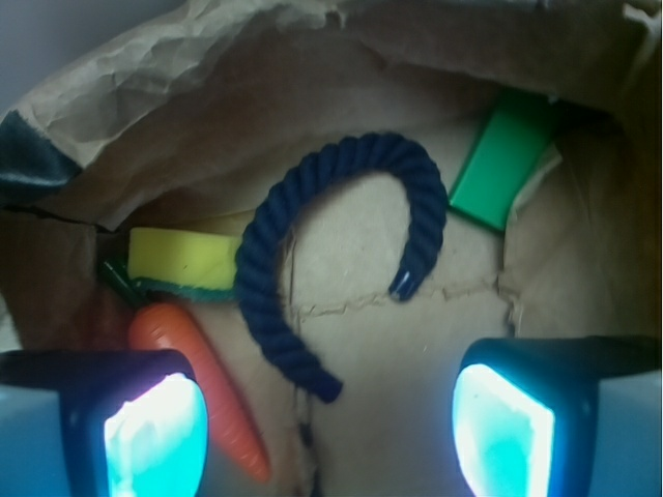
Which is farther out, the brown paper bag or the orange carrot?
The orange carrot.
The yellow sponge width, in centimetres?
~2.8 centimeters.
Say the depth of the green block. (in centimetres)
~15.5 centimeters.
